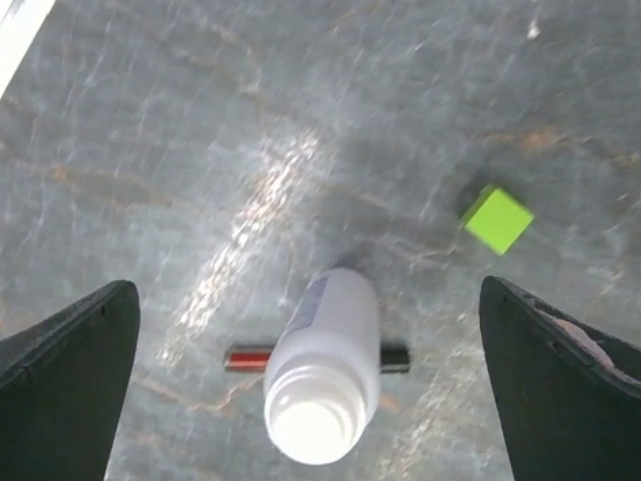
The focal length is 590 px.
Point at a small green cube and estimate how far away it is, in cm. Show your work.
Location: (495, 219)
Edges: (480, 240), (513, 198)
Apparent size = √((513 − 480)² + (240 − 198)²) = 53 px
True size ≈ 2.6 cm
Distance from the camera = focal length × true size ÷ apparent size = 590 × 2.6 ÷ 53 = 28.9 cm
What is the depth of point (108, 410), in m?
0.126
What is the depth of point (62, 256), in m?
0.349
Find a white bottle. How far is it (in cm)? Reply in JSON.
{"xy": [323, 386], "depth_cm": 18.6}
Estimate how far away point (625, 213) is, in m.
0.313
